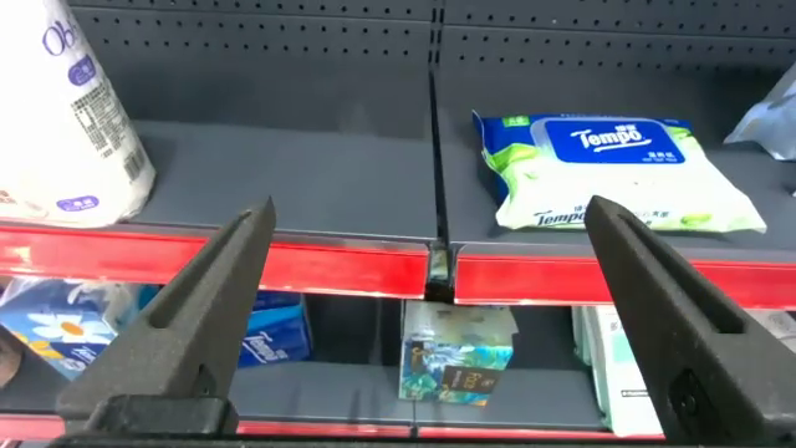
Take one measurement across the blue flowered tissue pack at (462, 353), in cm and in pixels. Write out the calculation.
True size ≈ 12.7 cm
Edges: (401, 349), (510, 357)
Size in pixels = √((510 − 401)² + (357 − 349)²) = 109 px
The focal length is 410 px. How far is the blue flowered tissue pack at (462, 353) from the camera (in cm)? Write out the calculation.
Depth = focal length × true size ÷ size in pixels = 410 × 12.7 ÷ 109 = 47.8 cm
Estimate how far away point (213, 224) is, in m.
0.298
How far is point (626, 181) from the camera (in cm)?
28.2
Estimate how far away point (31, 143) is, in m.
0.237
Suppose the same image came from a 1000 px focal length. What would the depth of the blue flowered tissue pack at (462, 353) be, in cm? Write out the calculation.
Depth = focal length × true size ÷ size in pixels = 1000 × 12.7 ÷ 109 = 116.5 cm
